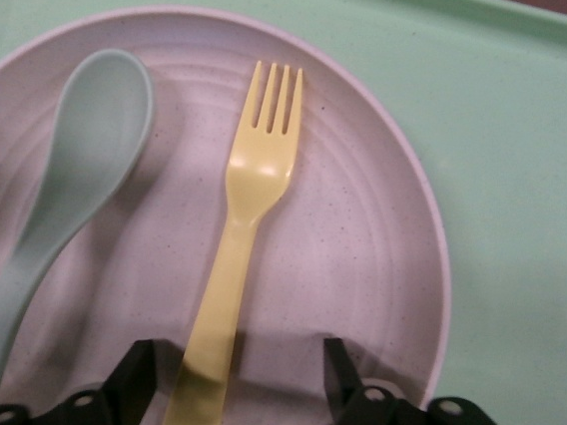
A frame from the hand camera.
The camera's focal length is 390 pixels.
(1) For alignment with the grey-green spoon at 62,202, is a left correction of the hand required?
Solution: yes
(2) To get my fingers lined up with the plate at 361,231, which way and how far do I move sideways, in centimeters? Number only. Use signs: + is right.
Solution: +5
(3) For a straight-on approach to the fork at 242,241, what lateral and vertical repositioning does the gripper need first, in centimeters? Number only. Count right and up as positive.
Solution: [+0, +5]
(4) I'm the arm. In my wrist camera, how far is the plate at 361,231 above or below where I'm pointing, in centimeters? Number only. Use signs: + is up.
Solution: +5
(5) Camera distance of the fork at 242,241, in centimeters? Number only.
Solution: 15
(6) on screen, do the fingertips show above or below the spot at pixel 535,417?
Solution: above
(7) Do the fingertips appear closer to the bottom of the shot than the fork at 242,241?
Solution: yes
